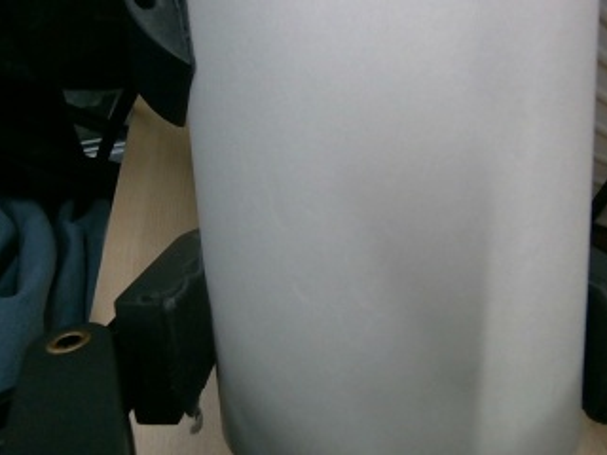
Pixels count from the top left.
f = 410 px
Q1. I want to know how far the point at 21,266 is from the camera. Use millimeters. Format: JSON
A1. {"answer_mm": 249}

Q2. What is the Euclidean distance between the point at 33,395 and the point at 21,222? Use millimeters. Format: JSON
A2. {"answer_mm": 260}

Q3. Estimate depth: the point at 129,220. Use millimeters. Format: JSON
A3. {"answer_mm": 279}

Q4. how far away is the point at 183,364 from the point at 129,220
Use millimeters. Format: JSON
A4. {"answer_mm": 230}

